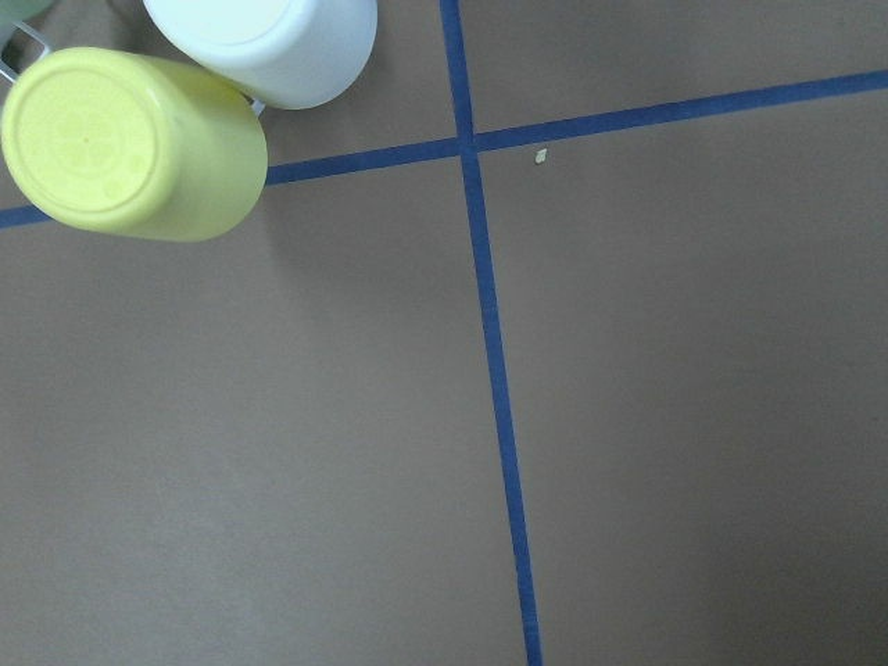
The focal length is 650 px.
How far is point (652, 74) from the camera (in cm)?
34.4
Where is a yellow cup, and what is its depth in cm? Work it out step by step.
Position in the image: (140, 146)
Opposite edges: (119, 235), (148, 57)
Apparent size = √((148 − 119)² + (235 − 57)²) = 180 px
True size ≈ 5.8 cm
Distance from the camera = focal length × true size ÷ apparent size = 650 × 5.8 ÷ 180 = 20.9 cm
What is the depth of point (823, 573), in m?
0.408
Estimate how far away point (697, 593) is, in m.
0.410
